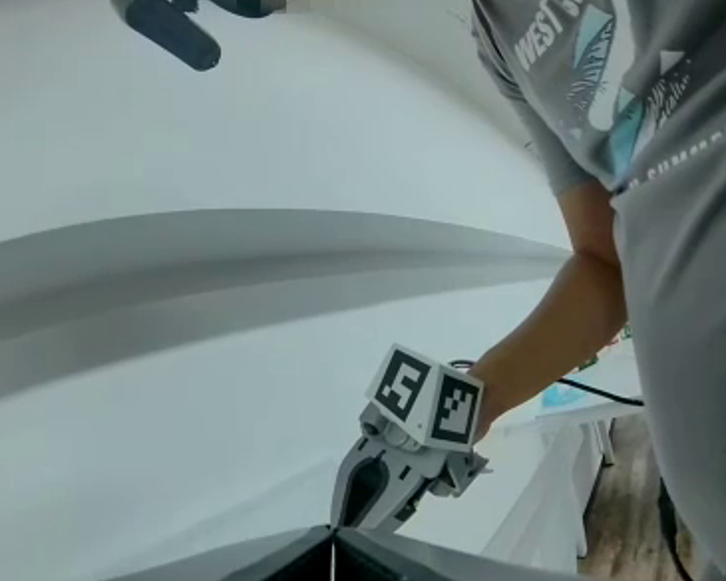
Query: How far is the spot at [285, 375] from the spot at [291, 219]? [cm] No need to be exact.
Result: 30cm
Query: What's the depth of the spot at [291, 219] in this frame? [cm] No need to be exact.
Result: 58cm
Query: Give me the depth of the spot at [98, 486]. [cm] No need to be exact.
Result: 28cm
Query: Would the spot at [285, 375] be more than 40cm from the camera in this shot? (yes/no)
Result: Yes
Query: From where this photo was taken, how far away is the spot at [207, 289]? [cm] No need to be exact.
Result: 53cm
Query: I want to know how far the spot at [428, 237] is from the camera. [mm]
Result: 967mm
